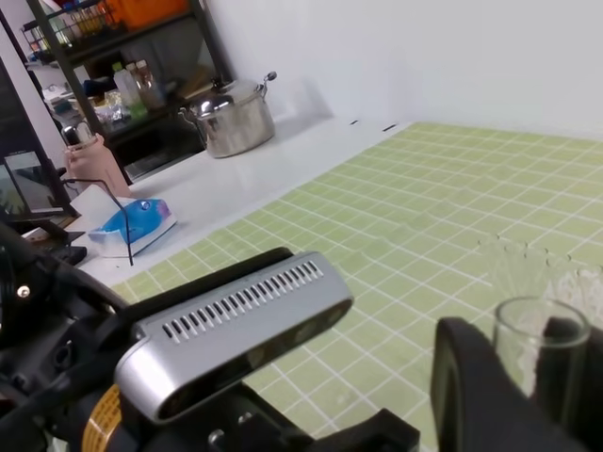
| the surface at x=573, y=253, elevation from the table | 0 inches |
